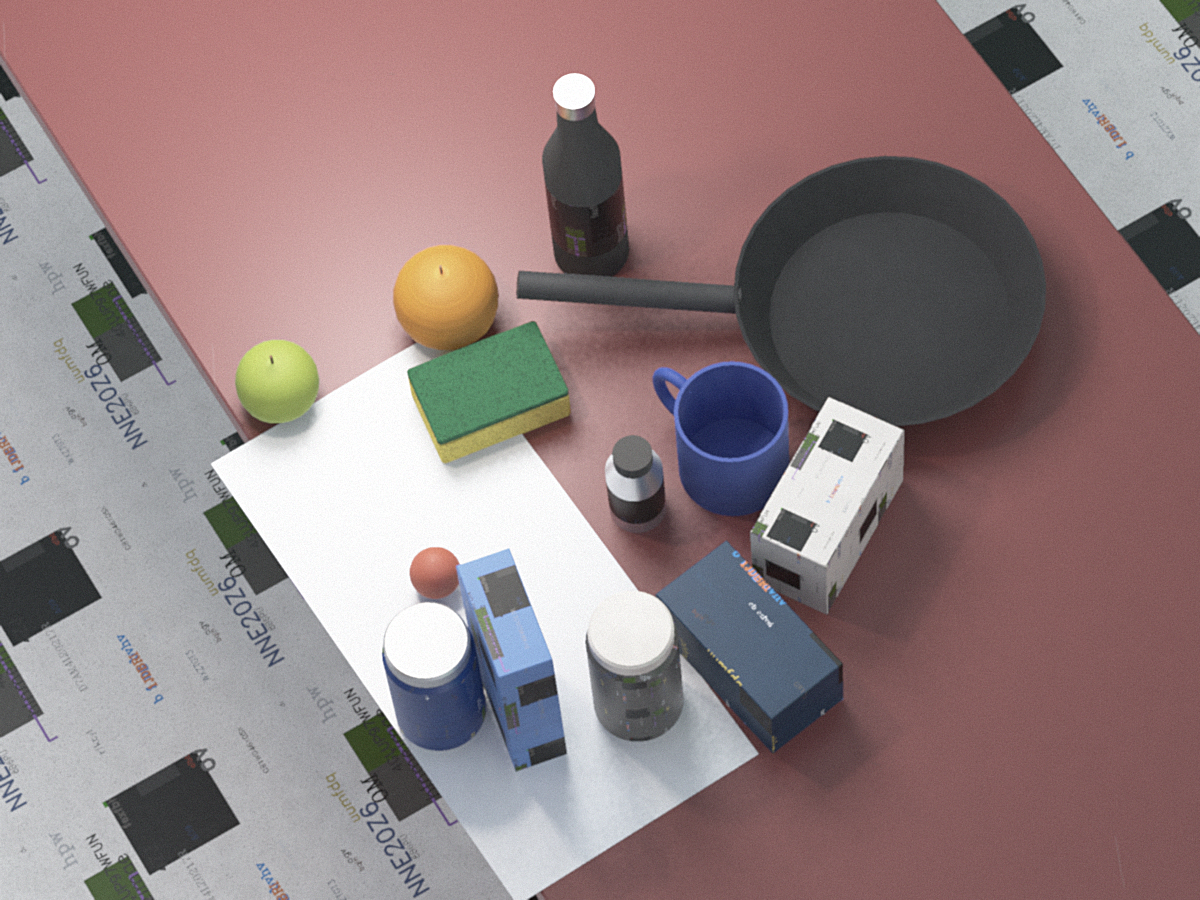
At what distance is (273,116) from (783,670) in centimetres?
66.9

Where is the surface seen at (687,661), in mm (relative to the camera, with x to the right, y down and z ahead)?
(65, 158, 3100)

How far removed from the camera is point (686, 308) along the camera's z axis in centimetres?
319.6

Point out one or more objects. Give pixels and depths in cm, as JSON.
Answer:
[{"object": "ball", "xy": [434, 572], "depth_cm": 310.5}, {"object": "sponge", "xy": [489, 392], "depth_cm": 317.4}]

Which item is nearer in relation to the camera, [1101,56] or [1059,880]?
[1059,880]

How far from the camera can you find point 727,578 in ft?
10.041

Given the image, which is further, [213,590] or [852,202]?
[213,590]

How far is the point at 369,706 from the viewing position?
13.107ft

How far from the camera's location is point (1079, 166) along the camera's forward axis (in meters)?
4.234

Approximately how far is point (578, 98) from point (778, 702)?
46.9cm

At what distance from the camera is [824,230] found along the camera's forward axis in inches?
128.53

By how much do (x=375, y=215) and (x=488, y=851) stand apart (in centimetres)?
55.5

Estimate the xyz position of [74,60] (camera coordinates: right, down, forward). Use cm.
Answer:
(-42.8, -31.8, 338.3)

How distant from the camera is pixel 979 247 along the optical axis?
324.9cm

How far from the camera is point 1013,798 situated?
303.6 cm

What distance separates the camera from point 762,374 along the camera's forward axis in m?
3.111

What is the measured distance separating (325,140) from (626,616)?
0.566m
